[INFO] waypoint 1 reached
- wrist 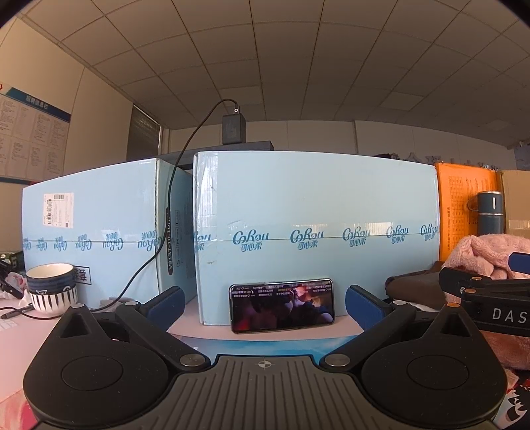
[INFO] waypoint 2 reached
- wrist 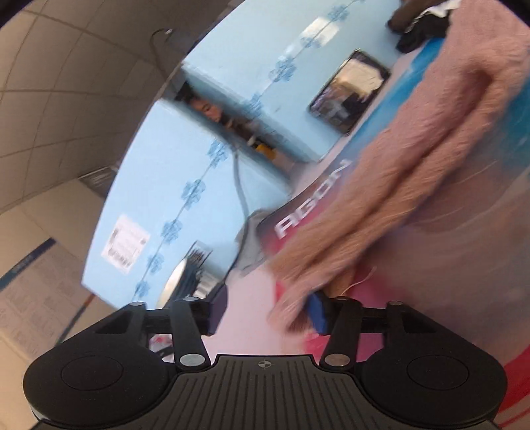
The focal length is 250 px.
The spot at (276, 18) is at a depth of 1.0ft.
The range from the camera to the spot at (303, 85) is 1.1ft.
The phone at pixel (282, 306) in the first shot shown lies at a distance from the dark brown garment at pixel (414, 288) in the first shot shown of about 0.7ft.
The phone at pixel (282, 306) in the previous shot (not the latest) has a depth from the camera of 1.2ft.
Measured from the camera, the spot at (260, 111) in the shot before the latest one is 12.1ft away.
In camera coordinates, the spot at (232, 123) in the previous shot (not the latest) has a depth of 1.4ft.
